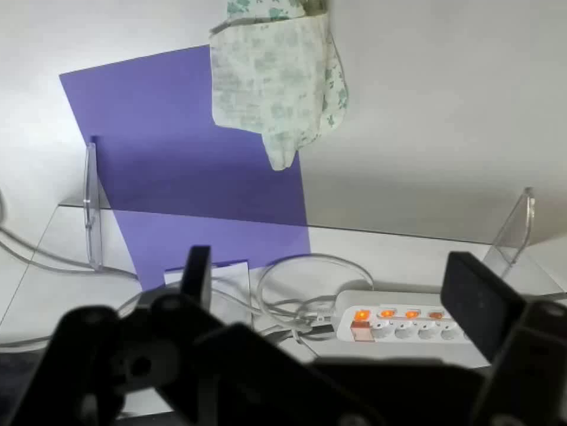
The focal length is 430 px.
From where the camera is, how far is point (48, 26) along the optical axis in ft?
1.447

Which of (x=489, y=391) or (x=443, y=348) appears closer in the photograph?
(x=489, y=391)

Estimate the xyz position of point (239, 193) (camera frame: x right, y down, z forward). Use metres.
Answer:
(-0.061, -0.026, 0.587)

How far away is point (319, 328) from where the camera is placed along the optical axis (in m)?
0.743

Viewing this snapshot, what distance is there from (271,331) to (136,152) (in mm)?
375

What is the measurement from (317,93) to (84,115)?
0.272 meters

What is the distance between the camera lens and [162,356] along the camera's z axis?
11.2cm

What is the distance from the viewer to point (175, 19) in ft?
1.513

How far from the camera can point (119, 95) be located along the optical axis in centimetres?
49.0

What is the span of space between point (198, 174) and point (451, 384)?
49.7cm

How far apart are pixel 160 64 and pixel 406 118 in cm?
31.3

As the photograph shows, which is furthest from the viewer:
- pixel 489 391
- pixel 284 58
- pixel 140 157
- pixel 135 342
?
pixel 140 157

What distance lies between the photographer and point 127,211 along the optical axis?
56.9 cm

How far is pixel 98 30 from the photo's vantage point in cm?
45.2

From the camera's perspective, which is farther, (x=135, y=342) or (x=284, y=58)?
(x=284, y=58)

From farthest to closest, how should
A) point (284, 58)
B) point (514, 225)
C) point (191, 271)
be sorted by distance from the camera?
point (514, 225), point (284, 58), point (191, 271)

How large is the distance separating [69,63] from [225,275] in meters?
0.352

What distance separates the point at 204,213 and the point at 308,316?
25.9 cm

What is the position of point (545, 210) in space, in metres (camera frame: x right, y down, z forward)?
(0.399, -0.003, 0.700)

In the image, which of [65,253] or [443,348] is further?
[443,348]

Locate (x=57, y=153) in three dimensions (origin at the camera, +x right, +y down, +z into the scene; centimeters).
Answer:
(-27.7, -7.3, 51.2)

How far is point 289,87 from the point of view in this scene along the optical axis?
1.584 feet

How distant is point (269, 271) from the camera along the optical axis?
2.173ft
